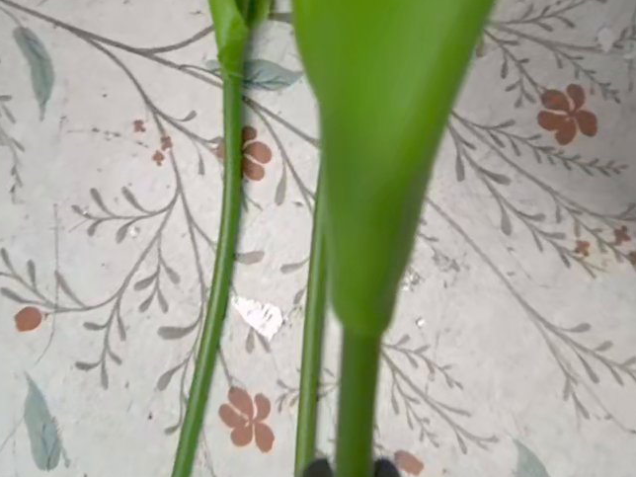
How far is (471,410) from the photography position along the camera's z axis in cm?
18.7

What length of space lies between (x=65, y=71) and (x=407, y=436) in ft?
0.46

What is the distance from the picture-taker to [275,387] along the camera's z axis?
0.20m

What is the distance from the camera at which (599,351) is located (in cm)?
17.2

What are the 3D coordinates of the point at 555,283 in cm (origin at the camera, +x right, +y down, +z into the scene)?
(6.1, 1.0, 17.1)

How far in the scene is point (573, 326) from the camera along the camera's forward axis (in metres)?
0.17

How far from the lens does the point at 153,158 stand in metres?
0.20

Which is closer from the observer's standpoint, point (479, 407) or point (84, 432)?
point (479, 407)

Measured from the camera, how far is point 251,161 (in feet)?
0.62

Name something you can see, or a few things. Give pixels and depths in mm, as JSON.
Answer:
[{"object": "tulip stem", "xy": [357, 390], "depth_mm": 73}]

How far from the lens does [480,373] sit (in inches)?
7.22

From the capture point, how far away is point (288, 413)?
0.671 ft

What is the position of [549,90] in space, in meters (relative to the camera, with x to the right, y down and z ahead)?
(0.058, -0.035, 0.160)

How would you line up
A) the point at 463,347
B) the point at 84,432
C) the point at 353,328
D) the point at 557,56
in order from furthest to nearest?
1. the point at 84,432
2. the point at 463,347
3. the point at 557,56
4. the point at 353,328

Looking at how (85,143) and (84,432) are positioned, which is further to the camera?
(84,432)

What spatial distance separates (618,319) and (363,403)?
118 mm
